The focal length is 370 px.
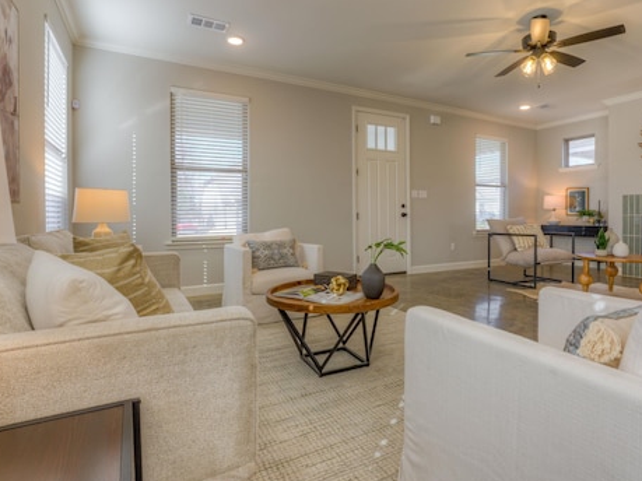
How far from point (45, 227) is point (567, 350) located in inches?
128

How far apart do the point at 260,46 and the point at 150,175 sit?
1.79 meters

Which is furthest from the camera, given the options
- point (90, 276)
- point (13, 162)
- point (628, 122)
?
point (628, 122)

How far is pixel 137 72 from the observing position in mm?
3909

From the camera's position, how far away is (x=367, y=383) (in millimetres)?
2155

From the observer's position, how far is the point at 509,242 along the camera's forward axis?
15.7 ft

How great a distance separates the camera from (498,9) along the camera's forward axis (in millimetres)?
2810

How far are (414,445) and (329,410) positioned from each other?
2.66 ft

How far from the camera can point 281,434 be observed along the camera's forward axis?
67.7 inches

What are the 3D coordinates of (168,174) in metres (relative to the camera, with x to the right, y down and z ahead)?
(-1.64, -0.74, 4.08)

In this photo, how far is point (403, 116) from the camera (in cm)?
542

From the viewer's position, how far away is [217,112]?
14.0 feet

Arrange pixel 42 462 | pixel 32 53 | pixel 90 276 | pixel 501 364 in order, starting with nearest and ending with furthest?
pixel 42 462 < pixel 501 364 < pixel 90 276 < pixel 32 53

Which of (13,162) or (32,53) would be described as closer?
(13,162)

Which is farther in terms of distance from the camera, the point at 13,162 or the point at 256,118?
the point at 256,118

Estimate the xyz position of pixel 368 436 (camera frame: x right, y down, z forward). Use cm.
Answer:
(22, 86, 167)

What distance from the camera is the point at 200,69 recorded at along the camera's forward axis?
13.6ft

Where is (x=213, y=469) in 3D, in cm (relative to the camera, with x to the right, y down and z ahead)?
(-30, 64, 111)

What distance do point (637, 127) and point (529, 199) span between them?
7.01 ft

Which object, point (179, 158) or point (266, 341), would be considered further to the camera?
point (179, 158)

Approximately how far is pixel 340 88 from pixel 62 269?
445 centimetres

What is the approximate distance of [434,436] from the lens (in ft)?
3.49

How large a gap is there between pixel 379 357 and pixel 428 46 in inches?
120
